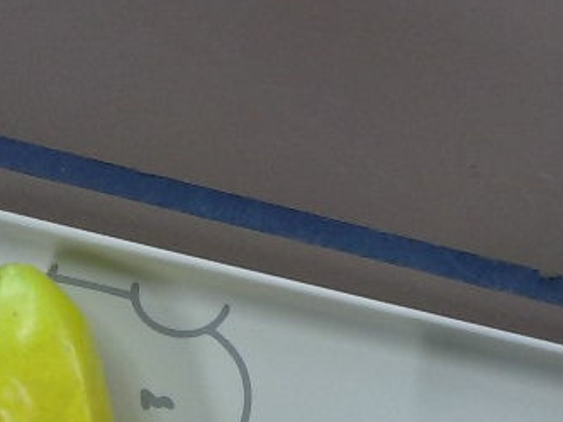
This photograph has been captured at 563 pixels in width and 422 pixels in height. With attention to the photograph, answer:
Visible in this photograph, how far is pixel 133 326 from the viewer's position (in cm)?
24.8

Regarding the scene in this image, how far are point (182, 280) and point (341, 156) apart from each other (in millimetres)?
65

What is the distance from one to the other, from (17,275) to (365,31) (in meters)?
0.14

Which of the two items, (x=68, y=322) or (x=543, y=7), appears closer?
(x=68, y=322)

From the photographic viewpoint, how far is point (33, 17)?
0.26 metres

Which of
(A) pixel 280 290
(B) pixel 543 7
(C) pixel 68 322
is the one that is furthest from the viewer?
(B) pixel 543 7

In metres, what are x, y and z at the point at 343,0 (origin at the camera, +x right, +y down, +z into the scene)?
(0.021, -0.072, 0.268)

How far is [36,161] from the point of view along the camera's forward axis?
0.833ft

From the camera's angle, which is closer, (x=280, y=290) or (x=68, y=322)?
(x=68, y=322)

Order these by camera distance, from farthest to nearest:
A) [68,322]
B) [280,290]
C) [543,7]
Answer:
[543,7] → [280,290] → [68,322]

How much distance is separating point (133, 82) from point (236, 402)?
108 mm

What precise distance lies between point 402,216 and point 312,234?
0.100 ft

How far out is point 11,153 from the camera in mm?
254

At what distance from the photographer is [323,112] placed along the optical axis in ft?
0.86

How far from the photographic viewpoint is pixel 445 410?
25.1 centimetres

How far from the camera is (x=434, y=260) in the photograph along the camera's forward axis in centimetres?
25.8

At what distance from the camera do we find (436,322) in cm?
24.7

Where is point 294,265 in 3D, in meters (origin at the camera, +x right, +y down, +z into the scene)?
(0.004, 0.017, 0.255)

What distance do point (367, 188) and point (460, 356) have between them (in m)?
0.06

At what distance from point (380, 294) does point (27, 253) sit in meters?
0.11

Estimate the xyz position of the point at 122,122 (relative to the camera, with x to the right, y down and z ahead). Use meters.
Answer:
(-0.052, -0.029, 0.257)

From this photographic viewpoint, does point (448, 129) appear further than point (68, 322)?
Yes

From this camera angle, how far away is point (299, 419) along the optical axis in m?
0.25
